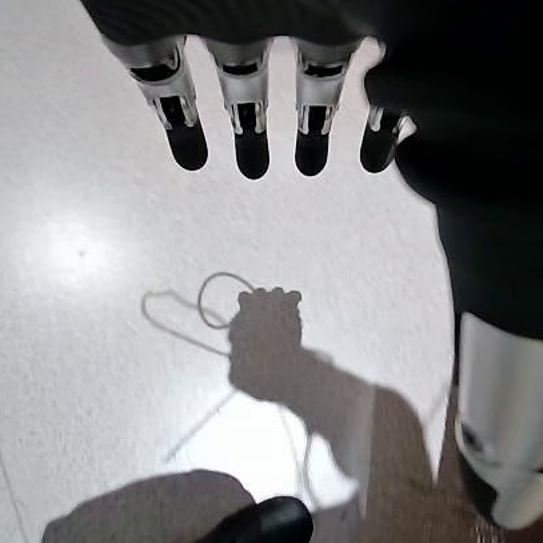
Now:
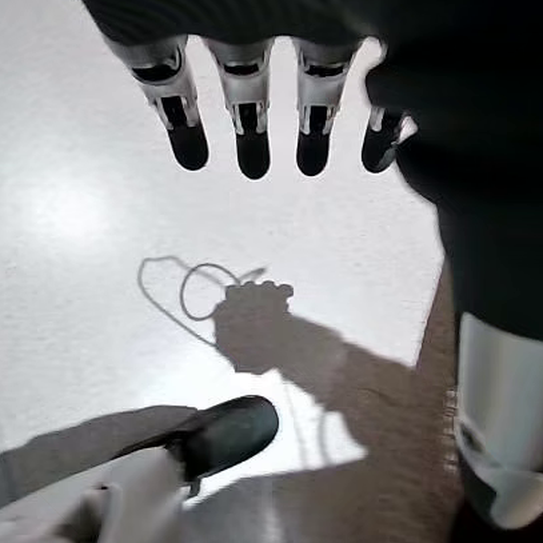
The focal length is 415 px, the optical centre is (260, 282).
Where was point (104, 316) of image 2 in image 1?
[125, 422]
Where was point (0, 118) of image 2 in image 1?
[10, 227]
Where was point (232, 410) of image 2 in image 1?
[261, 515]
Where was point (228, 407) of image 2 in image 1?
[257, 512]
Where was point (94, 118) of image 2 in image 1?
[100, 217]
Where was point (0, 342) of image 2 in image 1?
[25, 459]
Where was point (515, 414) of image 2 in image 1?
on the gripper
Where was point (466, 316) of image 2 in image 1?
on the gripper
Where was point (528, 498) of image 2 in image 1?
on the gripper
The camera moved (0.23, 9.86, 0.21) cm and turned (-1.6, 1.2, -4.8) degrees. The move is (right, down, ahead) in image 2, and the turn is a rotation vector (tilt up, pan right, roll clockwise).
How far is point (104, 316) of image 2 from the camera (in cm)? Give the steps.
Match in image 1: (125, 422)
Lens distortion: small
With the camera's turn undone = (125, 422) rotated by (1.6, -1.2, 4.8) degrees = (106, 398)
Parallax in y = 398 - 316 = 82 px
Pixels from centre = 398 - 282 = 116 px
Depth = (focal length * move down - pixels from centre * move ahead) / parallax = (415 * 9.86 - 116 * 0.21) / 82 = (4091.9 - 24.36) / 82 = 4067.54 / 82 = 49.6 cm
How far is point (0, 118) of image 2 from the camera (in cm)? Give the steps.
Match in image 1: (10, 227)
Lens distortion: small
With the camera's turn undone = (10, 227) rotated by (1.6, -1.2, 4.8) degrees = (3, 193)
Parallax in y = 193 - 118 = 75 px
Pixels from centre = 193 - 282 = -89 px
Depth = (focal length * move down - pixels from centre * move ahead) / parallax = (415 * 9.86 - (-89) * 0.21) / 75 = (4091.9 - (-18.69)) / 75 = 4110.59 / 75 = 54.8 cm
